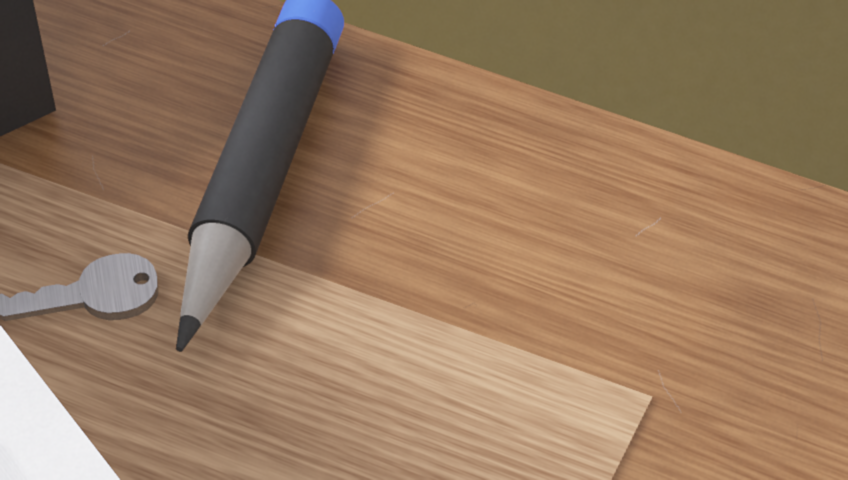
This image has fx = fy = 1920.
(1) distance from camera to the key at pixel <93, 291>? Use centimeters.
Solution: 46.4 centimetres.
(2) Of the spot at <534, 52> and the spot at <633, 209>, which lies nearer to the camera?
Solution: The spot at <633, 209>.
(3) What distance is the spot at <533, 287> from the camera at? Use centimeters.
Solution: 46.9 centimetres.
(4) Depth of the spot at <45, 103> from the viewer? Use centimeters.
Solution: 50.7 centimetres.
(5) Please estimate how far the marker at pixel <257, 156> lies from the key at pixel <93, 291>. Use centimeters.
Solution: 5.2 centimetres.
(6) Find the real distance, not the image one, between the spot at <39, 103> and the spot at <633, 209>. Use centimeters.
Solution: 15.8 centimetres.
(7) What's the camera depth reading for the marker at pixel <257, 156>? Use centimeters.
Solution: 47.5 centimetres.
